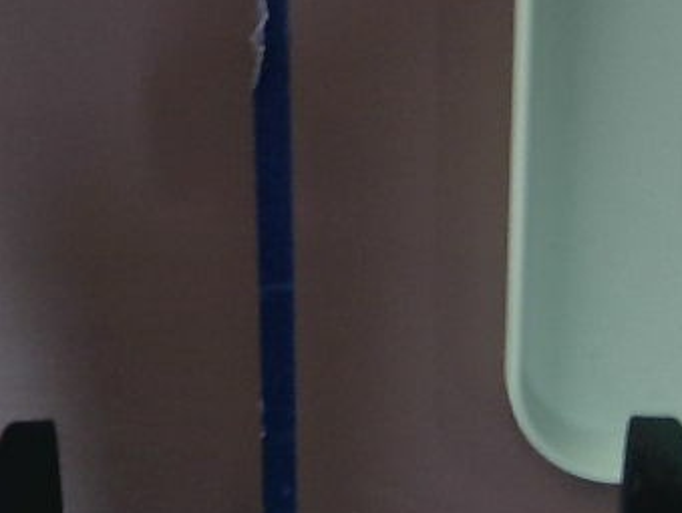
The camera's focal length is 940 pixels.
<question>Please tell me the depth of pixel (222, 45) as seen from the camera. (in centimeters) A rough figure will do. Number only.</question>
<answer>23</answer>
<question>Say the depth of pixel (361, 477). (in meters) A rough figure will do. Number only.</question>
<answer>0.28</answer>
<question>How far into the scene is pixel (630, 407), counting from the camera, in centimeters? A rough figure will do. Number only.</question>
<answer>28</answer>
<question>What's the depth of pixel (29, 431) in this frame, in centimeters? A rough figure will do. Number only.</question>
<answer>14</answer>
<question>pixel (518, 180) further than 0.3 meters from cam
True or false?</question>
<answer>False</answer>
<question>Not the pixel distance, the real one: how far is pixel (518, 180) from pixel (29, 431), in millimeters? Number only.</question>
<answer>149</answer>
